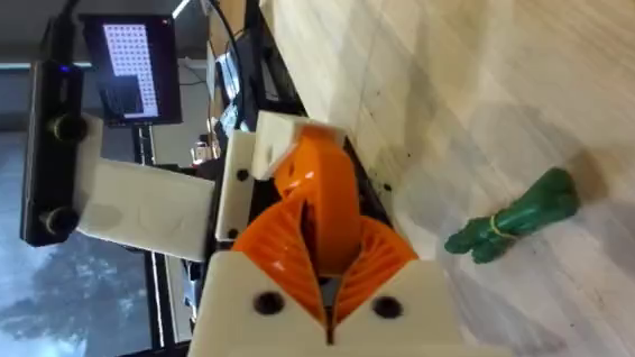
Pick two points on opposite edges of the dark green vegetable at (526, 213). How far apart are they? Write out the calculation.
Physical span ≈ 8.9 cm
Edge pixels: (464, 253), (573, 184)
Span in pixels = √((573 − 464)² + (253 − 184)²) = 129 px
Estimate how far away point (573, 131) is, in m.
0.235
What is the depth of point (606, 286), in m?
0.229
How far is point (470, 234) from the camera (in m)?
0.290
